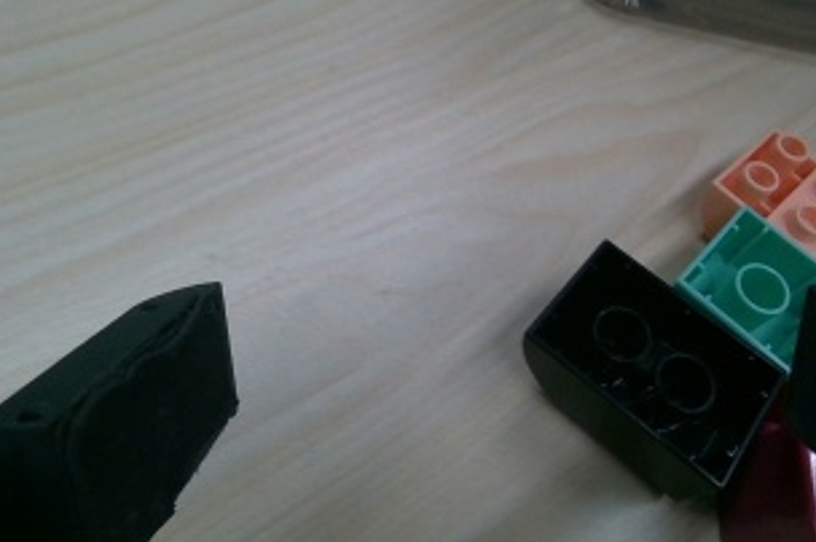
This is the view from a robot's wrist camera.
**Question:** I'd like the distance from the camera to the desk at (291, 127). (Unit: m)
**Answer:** Roughly 0.167 meters.

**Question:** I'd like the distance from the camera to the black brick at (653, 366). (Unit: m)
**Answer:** Roughly 0.123 meters.

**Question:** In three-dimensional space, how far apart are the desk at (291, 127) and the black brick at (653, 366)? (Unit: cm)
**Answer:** I get 11.7 centimeters.

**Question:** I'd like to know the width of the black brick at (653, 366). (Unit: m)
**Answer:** 0.048 meters, roughly.

